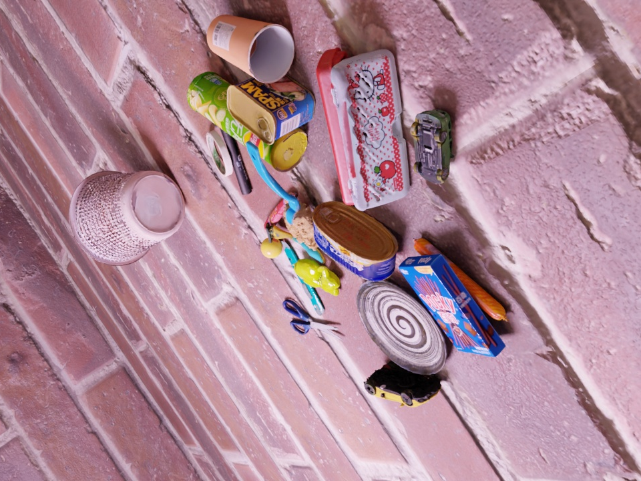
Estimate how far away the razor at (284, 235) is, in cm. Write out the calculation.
Edges: (266, 227), (323, 263)
Real size across the line of sight ≈ 11.8 cm
Size in pixels = √((323 − 266)² + (263 − 227)²) = 67 px
Focal length ≈ 610 px
Depth = focal length × real size ÷ size in pixels = 610 × 11.8 ÷ 67 = 107.4 cm
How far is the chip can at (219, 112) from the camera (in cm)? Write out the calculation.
Edges: (197, 75), (305, 151)
Real size across the line of sight ≈ 20.7 cm
Size in pixels = √((305 − 197)² + (151 − 75)²) = 132 px
Depth = focal length × real size ÷ size in pixels = 610 × 20.7 ÷ 132 = 95.7 cm
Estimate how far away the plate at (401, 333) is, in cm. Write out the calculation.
Edges: (362, 284), (441, 370)
Real size across the line of sight ≈ 18.5 cm
Size in pixels = √((441 − 362)² + (370 − 284)²) = 117 px
Depth = focal length × real size ÷ size in pixels = 610 × 18.5 ÷ 117 = 96.5 cm
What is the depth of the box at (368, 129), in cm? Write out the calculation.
Edges: (338, 48), (365, 210)
Real size across the line of sight ≈ 20.7 cm
Size in pixels = √((365 − 338)² + (210 − 48)²) = 164 px
Depth = focal length × real size ÷ size in pixels = 610 × 20.7 ÷ 164 = 77.0 cm
